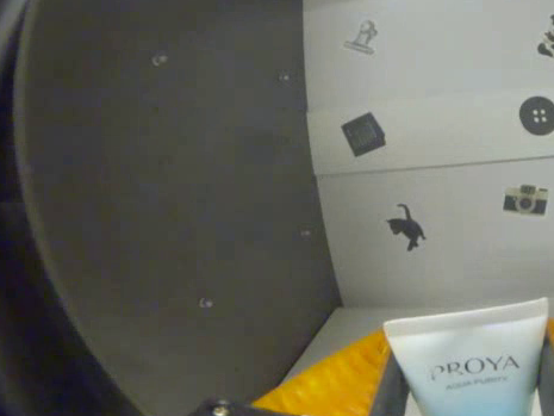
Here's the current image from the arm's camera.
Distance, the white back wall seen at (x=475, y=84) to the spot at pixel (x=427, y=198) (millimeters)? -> It comes to 132 mm.
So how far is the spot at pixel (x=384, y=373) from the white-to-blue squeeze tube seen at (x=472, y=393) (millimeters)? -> Approximately 31 mm.
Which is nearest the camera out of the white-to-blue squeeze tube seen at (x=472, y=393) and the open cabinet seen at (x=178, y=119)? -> The white-to-blue squeeze tube is nearer the lens.
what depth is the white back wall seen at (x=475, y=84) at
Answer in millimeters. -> Roughly 301 mm.
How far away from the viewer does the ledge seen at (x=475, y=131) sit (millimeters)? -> Close to 309 mm.
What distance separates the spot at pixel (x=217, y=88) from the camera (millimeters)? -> Estimated at 267 mm.
